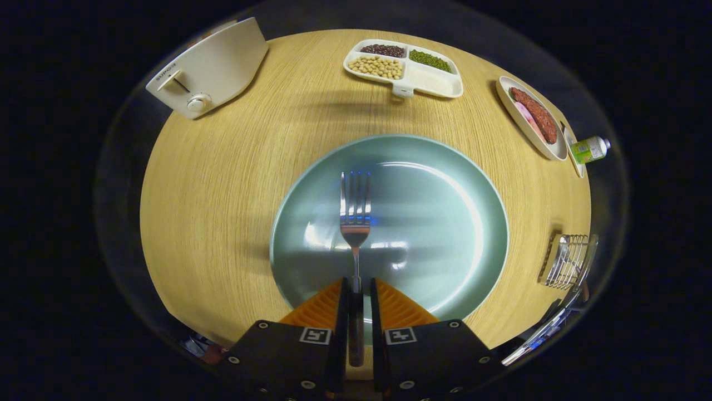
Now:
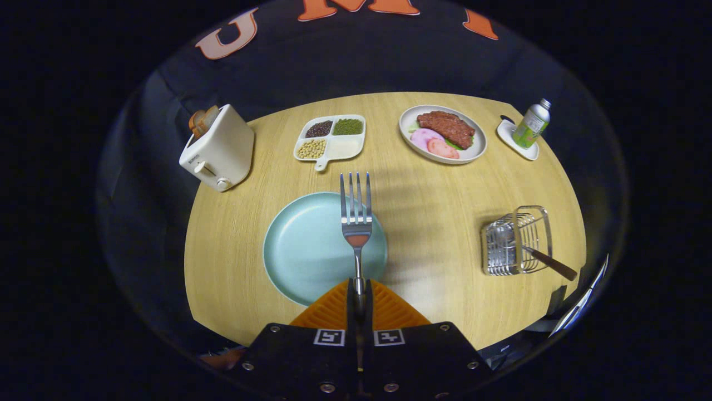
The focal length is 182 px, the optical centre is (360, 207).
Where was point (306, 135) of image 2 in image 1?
[362, 50]
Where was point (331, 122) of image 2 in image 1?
[403, 49]
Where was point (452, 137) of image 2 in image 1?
[543, 127]
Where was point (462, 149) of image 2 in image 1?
[549, 143]
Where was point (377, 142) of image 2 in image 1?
[472, 94]
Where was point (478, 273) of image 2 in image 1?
[536, 282]
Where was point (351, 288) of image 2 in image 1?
on the gripper
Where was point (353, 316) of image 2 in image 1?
on the gripper
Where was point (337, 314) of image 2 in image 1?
on the gripper
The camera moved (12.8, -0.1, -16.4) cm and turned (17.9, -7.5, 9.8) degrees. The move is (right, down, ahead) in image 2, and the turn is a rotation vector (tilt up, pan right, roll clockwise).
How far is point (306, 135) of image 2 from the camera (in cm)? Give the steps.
Match in image 1: (362, 50)
Lens distortion: too large to triangulate
Depth by eye ≈ 42.0 cm
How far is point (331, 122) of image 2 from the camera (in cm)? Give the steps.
Match in image 1: (403, 49)
Lens distortion: too large to triangulate
Depth by eye ≈ 42.5 cm
